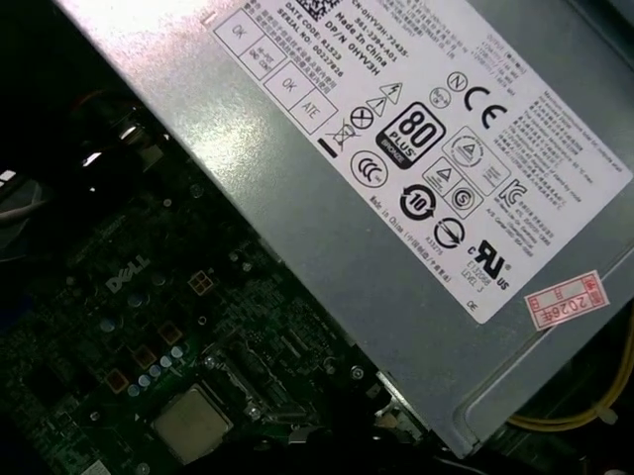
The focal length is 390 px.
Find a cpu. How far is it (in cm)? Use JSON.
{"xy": [191, 422], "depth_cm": 20.3}
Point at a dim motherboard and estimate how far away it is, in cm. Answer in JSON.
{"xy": [120, 296], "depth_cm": 21.2}
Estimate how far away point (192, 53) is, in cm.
7.6
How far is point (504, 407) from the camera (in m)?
0.072
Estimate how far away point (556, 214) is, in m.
0.075
